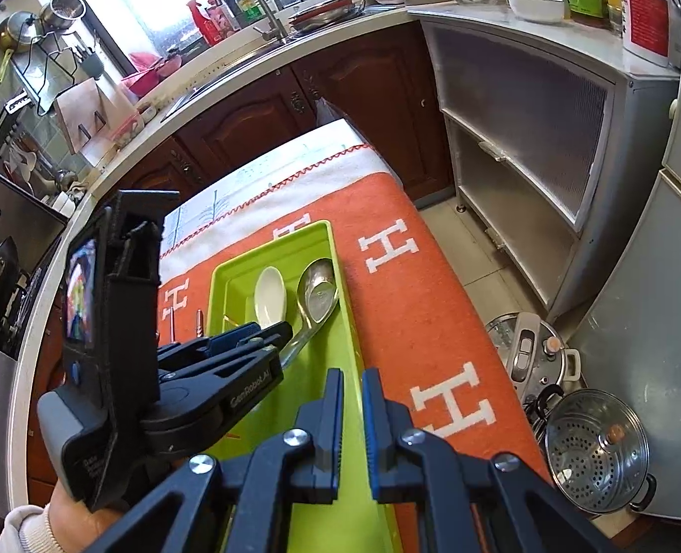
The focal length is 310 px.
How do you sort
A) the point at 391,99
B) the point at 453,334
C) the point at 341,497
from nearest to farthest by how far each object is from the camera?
the point at 341,497 < the point at 453,334 < the point at 391,99

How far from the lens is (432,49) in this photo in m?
0.621

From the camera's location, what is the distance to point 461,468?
0.061 metres

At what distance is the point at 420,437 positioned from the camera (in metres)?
0.075

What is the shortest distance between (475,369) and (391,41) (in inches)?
33.25

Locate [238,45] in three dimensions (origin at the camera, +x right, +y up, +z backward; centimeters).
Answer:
(-42.0, 95.1, -93.4)

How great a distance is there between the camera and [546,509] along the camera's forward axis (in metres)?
0.042

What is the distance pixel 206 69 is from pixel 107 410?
136.9 cm

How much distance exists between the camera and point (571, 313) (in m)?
0.668

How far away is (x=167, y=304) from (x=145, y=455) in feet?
1.013

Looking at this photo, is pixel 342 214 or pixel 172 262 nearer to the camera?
pixel 342 214

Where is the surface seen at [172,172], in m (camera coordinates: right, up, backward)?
(-0.497, 0.315, -0.771)

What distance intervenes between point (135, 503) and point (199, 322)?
0.808ft

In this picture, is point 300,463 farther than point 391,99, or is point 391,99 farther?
point 391,99

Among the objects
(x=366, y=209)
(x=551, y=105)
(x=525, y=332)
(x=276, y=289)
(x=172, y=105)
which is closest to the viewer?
(x=276, y=289)

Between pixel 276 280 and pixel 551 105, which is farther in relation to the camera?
pixel 551 105

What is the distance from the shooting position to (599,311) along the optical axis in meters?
0.474

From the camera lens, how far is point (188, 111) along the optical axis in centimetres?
65.6

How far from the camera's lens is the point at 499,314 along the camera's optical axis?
81.4 centimetres

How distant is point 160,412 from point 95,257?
64 mm

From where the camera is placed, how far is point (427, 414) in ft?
0.581

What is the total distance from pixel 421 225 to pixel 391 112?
27.92 inches

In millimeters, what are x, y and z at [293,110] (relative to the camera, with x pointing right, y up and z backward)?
(-133, 461, -751)
